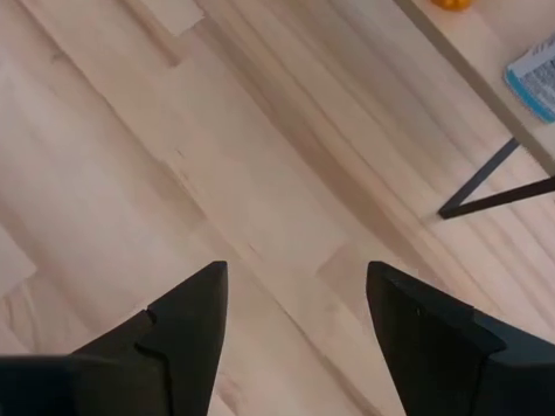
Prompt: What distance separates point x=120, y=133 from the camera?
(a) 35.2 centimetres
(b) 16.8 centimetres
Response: (a)

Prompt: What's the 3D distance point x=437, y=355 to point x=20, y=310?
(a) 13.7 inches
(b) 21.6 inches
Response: (a)

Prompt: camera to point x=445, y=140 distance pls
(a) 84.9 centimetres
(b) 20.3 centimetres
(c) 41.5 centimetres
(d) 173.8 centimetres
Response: (c)

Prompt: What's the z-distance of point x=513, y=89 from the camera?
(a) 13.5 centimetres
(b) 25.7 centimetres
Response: (b)

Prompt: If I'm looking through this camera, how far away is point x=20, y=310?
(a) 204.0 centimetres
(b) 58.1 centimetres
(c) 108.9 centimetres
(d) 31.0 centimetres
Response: (d)

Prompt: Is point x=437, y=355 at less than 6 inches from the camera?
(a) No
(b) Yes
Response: (b)

